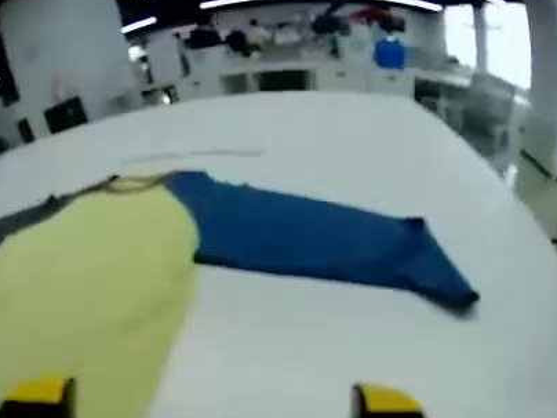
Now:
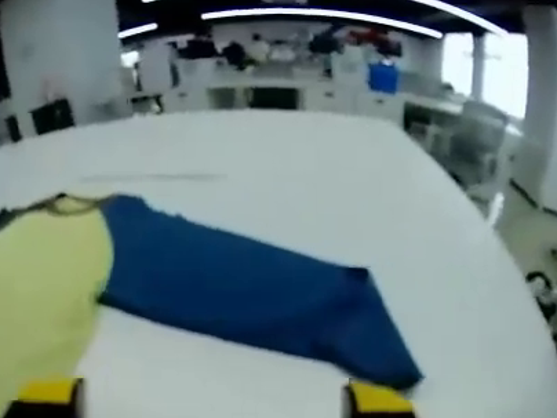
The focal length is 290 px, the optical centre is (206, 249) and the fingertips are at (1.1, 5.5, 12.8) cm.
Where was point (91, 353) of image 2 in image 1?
[196, 309]
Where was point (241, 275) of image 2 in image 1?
[319, 228]
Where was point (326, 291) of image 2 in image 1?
[390, 238]
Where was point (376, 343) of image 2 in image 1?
[438, 272]
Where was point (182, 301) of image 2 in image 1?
[275, 252]
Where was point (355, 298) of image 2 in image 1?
[416, 241]
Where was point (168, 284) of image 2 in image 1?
[258, 240]
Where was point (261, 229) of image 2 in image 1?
[323, 191]
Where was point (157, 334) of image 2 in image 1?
[261, 281]
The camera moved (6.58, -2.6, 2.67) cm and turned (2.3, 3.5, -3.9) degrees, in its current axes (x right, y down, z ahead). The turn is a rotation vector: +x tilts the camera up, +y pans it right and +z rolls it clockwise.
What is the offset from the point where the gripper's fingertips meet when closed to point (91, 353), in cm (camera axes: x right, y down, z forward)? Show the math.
Same point in image 1: (196, 309)
Lens distortion: too large to triangulate
Depth ≈ 20.0 cm
Right of the camera ≈ -8.8 cm
Down from the camera ≈ 8.0 cm
Offset = (right, down, depth) − fingertips = (-8.8, 8.0, 20.0) − (1.1, 5.5, 12.8) = (-9.9, 2.5, 7.2) cm
If I closed now, would that point be between the fingertips? no
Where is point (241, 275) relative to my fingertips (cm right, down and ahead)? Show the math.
Same point in image 1: (319, 228)
Lens distortion: too large to triangulate
Depth ≈ 25.6 cm
Right of the camera = (x − centre x) × depth ÷ focal length = (241 − 206) × 25.6 ÷ 290 = 3.1 cm
Down from the camera = (y − centre y) × depth ÷ focal length = (275 − 249) × 25.6 ÷ 290 = 2.3 cm
Offset = (right, down, depth) − fingertips = (3.1, 2.3, 25.6) − (1.1, 5.5, 12.8) = (2.0, -3.2, 12.8) cm
If I closed now, would that point be between the fingertips? no
